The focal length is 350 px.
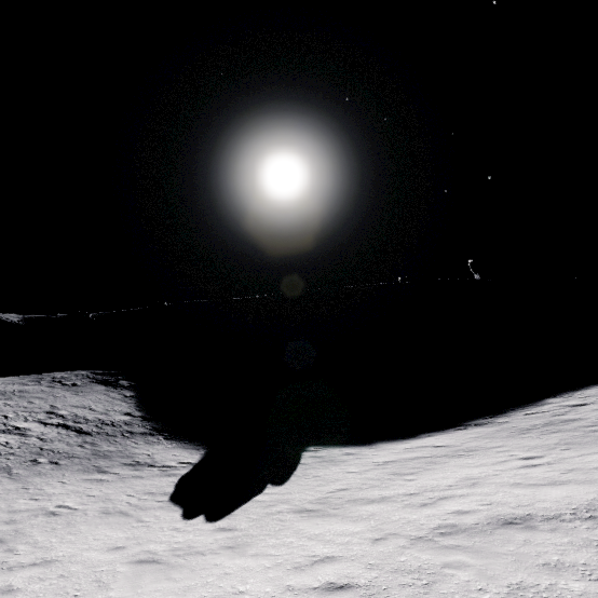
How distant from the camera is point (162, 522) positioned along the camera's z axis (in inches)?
359

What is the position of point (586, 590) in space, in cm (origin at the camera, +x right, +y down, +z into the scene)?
(386, 394, 447)

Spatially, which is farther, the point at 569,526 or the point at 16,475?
the point at 16,475

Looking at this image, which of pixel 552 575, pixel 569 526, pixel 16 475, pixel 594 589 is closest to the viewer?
pixel 594 589

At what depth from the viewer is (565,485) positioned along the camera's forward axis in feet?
27.7

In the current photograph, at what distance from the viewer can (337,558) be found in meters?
6.27

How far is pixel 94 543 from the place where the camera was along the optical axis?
7.80m

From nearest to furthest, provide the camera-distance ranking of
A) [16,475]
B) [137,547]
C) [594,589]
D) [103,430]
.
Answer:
[594,589] < [137,547] < [16,475] < [103,430]

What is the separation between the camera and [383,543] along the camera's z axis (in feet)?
22.1

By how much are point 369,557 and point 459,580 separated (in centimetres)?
166

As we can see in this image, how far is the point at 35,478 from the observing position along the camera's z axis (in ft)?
42.2

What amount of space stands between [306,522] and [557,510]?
5.59 m

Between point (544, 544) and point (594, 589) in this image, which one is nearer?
point (594, 589)

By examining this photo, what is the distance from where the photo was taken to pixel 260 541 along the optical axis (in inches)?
298

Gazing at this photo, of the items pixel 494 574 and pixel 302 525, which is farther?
pixel 302 525

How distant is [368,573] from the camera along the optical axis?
557 centimetres

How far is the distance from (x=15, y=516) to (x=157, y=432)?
11.4 m

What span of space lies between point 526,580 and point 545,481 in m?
5.14

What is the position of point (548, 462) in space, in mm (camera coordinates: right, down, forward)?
(7702, 5108, 10478)

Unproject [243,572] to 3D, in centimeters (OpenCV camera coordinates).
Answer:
(-103, 511, 613)

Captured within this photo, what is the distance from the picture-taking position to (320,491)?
1098 cm

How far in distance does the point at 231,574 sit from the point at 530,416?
16847 mm

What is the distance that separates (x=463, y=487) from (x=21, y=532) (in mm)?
11746
